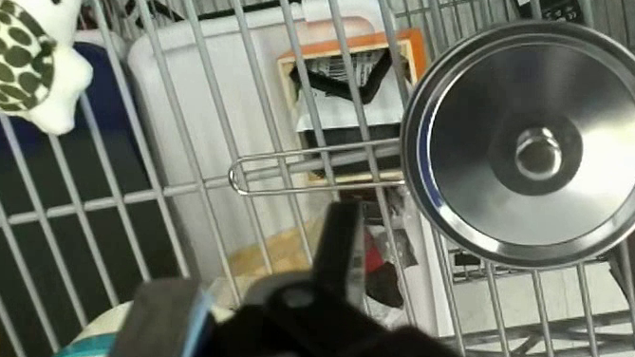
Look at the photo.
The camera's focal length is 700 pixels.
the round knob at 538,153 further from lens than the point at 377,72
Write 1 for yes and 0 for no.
0
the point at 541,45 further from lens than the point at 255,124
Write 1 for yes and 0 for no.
0
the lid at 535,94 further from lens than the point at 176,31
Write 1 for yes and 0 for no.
0
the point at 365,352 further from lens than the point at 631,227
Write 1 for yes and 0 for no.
0
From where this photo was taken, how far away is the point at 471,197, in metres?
0.285 m
